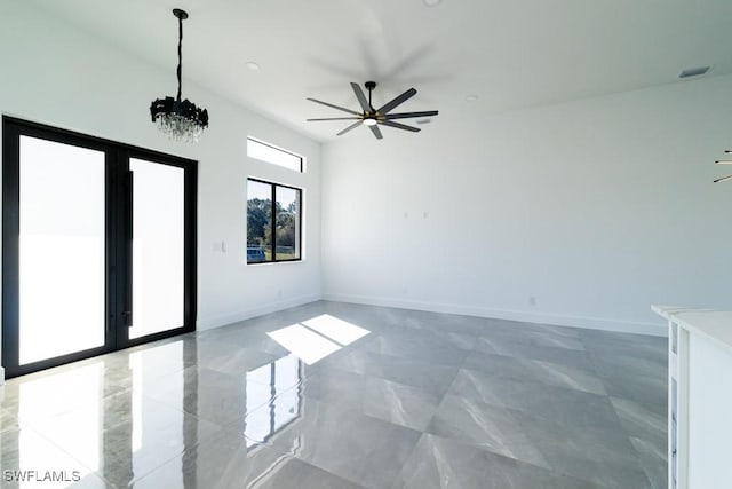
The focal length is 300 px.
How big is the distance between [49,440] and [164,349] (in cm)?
175

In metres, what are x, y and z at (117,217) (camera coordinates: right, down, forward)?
(-3.01, -0.33, 3.60)

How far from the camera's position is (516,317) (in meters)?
5.19

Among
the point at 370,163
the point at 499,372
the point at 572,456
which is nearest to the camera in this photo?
the point at 572,456

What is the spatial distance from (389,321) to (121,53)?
5122 mm

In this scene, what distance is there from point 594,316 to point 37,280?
23.6ft

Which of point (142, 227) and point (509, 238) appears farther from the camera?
point (509, 238)

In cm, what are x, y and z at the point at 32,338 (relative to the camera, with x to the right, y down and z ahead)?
(-335, 94, 299)

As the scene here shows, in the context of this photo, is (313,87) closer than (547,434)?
No

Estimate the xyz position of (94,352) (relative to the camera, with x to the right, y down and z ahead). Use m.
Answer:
(-3.11, 1.23, 3.40)

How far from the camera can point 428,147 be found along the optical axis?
5.85 meters

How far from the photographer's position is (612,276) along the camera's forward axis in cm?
461

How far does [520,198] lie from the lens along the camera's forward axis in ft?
17.0

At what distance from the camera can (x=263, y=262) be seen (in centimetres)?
555

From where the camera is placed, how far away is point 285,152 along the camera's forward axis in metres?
6.11

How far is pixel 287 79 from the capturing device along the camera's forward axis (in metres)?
4.14

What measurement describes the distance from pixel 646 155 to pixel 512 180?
70.8 inches

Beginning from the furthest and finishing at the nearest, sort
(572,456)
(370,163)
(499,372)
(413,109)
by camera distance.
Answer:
(370,163), (413,109), (499,372), (572,456)

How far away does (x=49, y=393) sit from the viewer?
8.37 ft

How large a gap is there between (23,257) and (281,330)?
9.42 feet

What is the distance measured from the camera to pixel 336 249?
22.5 feet

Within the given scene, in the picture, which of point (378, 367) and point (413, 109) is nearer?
point (378, 367)

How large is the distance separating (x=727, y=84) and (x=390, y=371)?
5.90 m
